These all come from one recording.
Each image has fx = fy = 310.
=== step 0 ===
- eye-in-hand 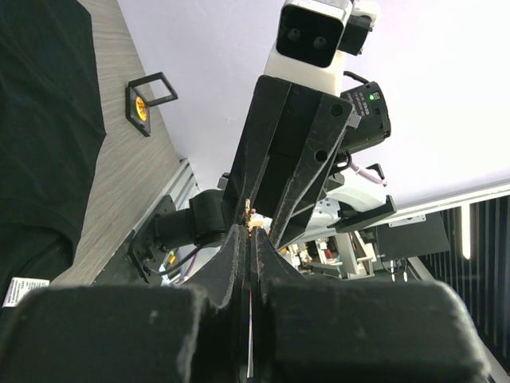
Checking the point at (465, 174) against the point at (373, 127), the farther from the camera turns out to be the point at (465, 174).
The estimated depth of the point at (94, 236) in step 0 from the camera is 15.1 inches.
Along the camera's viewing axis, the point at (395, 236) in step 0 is 39.1 inches out.
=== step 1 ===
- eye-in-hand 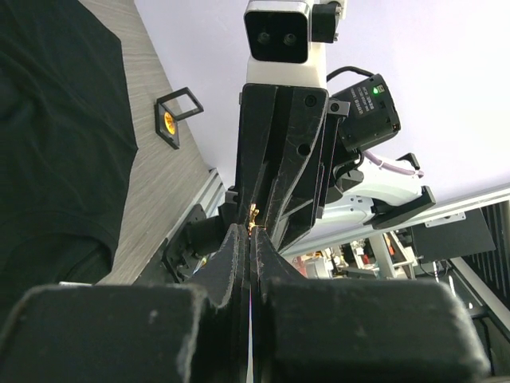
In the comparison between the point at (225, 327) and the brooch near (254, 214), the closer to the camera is the point at (225, 327).
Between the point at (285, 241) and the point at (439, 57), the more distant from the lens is the point at (439, 57).
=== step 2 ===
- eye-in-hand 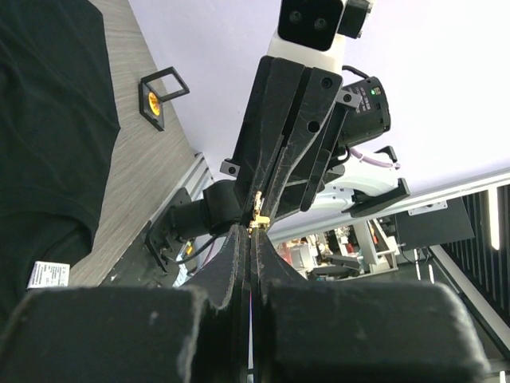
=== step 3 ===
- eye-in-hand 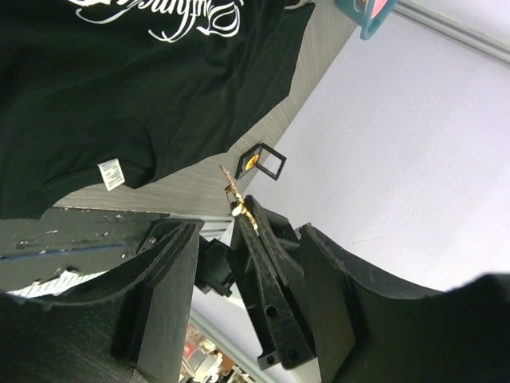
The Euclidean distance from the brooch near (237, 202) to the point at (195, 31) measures 8.9 inches.
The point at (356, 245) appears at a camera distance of 31.1 inches.
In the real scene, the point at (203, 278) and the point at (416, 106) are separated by 26.1 inches, point to point.
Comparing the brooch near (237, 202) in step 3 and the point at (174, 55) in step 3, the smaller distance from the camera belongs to the brooch near (237, 202) in step 3.
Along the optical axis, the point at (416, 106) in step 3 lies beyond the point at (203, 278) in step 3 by 9.8 inches.
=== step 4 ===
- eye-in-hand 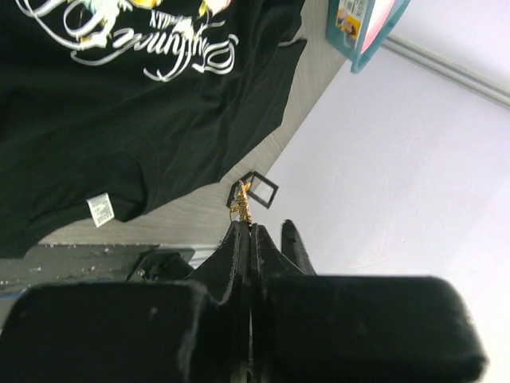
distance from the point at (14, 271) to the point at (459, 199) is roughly 33.8 inches
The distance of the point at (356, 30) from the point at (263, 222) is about 19.5 inches.
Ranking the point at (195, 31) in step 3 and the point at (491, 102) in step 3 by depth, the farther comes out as the point at (491, 102) in step 3.
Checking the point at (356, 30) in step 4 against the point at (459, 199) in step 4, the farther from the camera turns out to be the point at (459, 199) in step 4.
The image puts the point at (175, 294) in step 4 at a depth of 1.3 inches.
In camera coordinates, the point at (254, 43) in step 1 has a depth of 8.4 inches.
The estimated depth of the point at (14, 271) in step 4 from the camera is 11.5 inches.
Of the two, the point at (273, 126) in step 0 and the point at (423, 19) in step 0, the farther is the point at (423, 19) in step 0.
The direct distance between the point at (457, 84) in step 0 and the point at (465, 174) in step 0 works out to 9.1 inches.
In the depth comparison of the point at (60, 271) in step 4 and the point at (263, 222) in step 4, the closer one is the point at (60, 271) in step 4.
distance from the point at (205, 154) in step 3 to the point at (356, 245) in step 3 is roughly 19.0 inches
